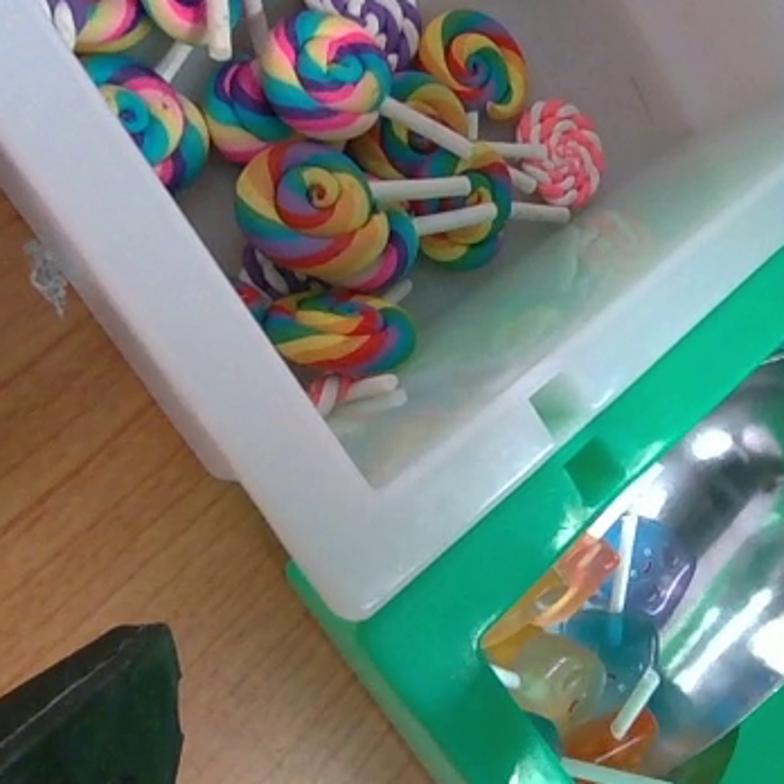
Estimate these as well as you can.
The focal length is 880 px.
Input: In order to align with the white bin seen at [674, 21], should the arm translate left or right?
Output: Right.
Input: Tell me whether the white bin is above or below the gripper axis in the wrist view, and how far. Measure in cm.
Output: 5.7 cm up.
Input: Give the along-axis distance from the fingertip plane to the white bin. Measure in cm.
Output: Approx. 15.7 cm.
